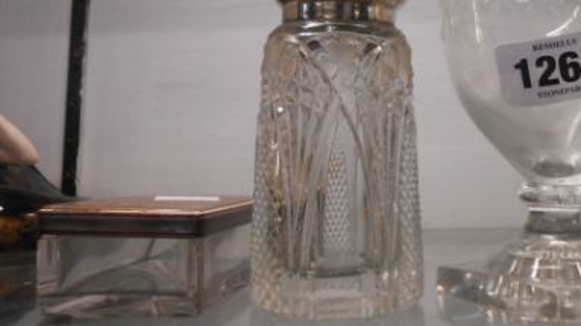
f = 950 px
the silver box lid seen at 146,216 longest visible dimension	80 millimetres.
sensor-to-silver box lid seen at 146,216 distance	357 millimetres.
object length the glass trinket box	81 millimetres.
